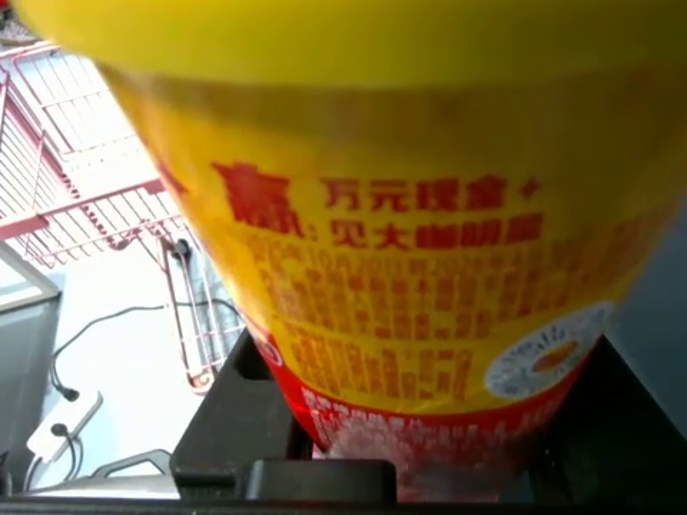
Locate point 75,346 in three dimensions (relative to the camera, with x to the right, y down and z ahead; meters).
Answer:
(-0.734, 0.246, 1.344)

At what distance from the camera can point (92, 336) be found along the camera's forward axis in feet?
4.426

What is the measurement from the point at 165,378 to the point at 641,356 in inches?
46.35

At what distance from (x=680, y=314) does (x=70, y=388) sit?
139.3cm

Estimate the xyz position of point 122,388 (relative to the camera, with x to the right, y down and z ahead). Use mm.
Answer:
(-553, 330, 1224)

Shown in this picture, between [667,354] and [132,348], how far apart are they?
4.290 ft

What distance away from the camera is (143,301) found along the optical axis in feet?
4.515

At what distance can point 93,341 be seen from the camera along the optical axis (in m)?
1.341

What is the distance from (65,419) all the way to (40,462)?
0.105 meters

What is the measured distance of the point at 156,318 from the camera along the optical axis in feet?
4.353

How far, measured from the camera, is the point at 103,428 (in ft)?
3.834

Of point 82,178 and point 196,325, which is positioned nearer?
point 82,178

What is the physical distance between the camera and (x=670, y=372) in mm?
204

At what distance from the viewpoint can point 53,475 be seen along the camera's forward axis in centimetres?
113.7

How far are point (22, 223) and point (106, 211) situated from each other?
0.140 m

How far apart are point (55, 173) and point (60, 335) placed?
0.645m

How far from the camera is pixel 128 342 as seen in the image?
51.41 inches

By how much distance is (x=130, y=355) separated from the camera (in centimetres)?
127.6

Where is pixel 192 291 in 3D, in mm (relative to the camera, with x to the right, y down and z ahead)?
(-412, 93, 1327)
